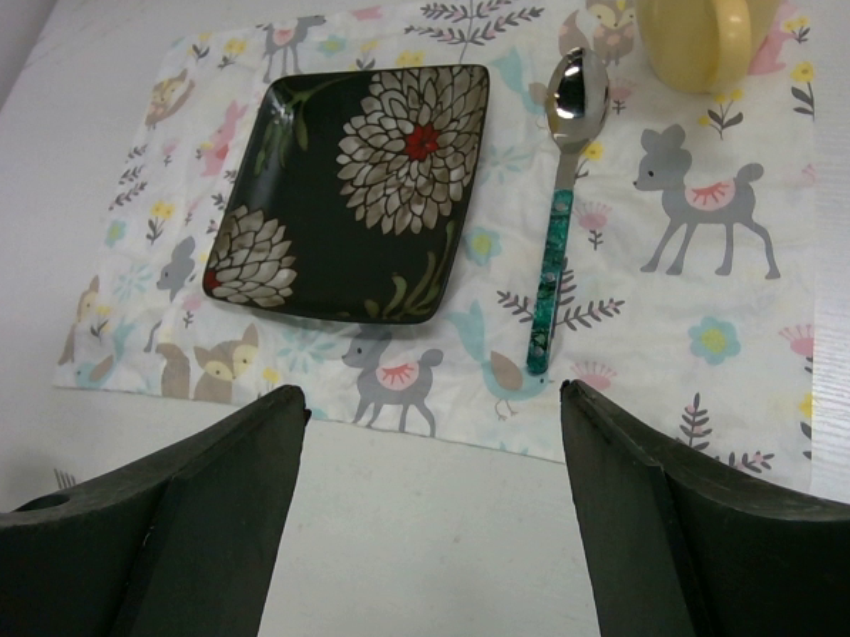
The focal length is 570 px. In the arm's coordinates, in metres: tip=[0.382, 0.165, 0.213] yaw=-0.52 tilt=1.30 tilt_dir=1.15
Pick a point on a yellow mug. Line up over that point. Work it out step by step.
Yellow mug: pixel (702, 24)
Spot straight below the gripper: (558, 480)
Gap right in the image ≈ 0.107 m
Gap up in the image ≈ 0.210 m
Image right, in the arm's axes = (cos(yaw), sin(yaw)) = (cos(-0.52), sin(-0.52)) = (0.868, -0.497)
Image up, in the arm's axes = (-sin(yaw), cos(yaw)) = (0.497, 0.868)
Move = gap right × image right + gap up × image up = 0.107 × (0.868, -0.497) + 0.210 × (0.497, 0.868) = (0.197, 0.129) m
Goal = tip + move = (0.382, 0.165) + (0.197, 0.129) = (0.579, 0.294) m
Distance to move = √(0.197² + 0.129²) = 0.235 m
Already lined up (within 0.02 m)? 0.235 ≥ 0.02, so no
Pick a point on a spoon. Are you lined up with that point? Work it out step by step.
Spoon: pixel (577, 104)
Spot straight below the gripper: (558, 480)
Gap right in the image ≈ 0.037 m
Gap up in the image ≈ 0.223 m
Image right, in the arm's axes = (cos(yaw), sin(yaw)) = (cos(-0.52), sin(-0.52)) = (0.868, -0.497)
Image up, in the arm's axes = (-sin(yaw), cos(yaw)) = (0.497, 0.868)
Move = gap right × image right + gap up × image up = 0.037 × (0.868, -0.497) + 0.223 × (0.497, 0.868) = (0.143, 0.175) m
Goal = tip + move = (0.382, 0.165) + (0.143, 0.175) = (0.525, 0.340) m
Distance to move = √(0.143² + 0.175²) = 0.226 m
Lined up (within 0.02 m)? 0.226 ≥ 0.02, so no
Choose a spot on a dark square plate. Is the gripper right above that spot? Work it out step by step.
Dark square plate: pixel (342, 224)
Spot straight below the gripper: (558, 480)
Gap right in the image ≈ -0.135 m
Gap up in the image ≈ 0.182 m
Image right, in the arm's axes = (cos(yaw), sin(yaw)) = (cos(-0.52), sin(-0.52)) = (0.868, -0.497)
Image up, in the arm's axes = (-sin(yaw), cos(yaw)) = (0.497, 0.868)
Move = gap right × image right + gap up × image up = -0.135 × (0.868, -0.497) + 0.182 × (0.497, 0.868) = (-0.027, 0.225) m
Goal = tip + move = (0.382, 0.165) + (-0.027, 0.225) = (0.355, 0.390) m
Distance to move = √((-0.027)² + 0.225²) = 0.227 m
Lined up (within 0.02 m)? 0.227 ≥ 0.02, so no
